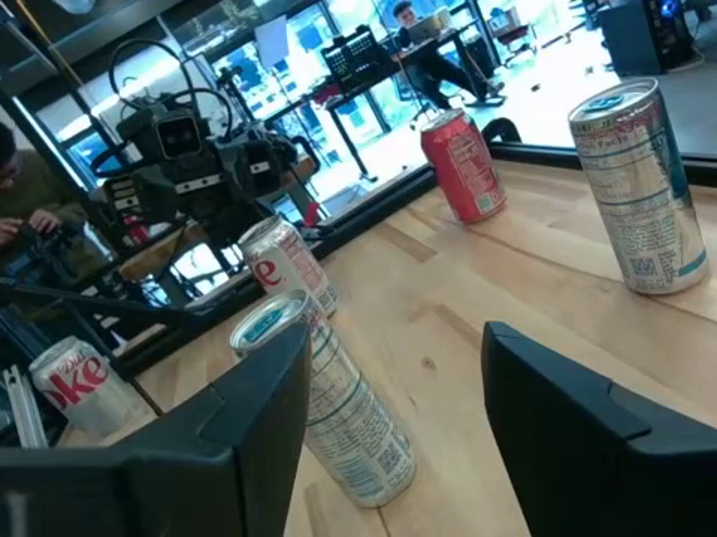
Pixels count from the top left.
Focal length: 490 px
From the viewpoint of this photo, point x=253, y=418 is 6.6 centimeters away.
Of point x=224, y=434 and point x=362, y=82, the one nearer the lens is point x=224, y=434.
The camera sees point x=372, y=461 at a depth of 28.4 centimeters.
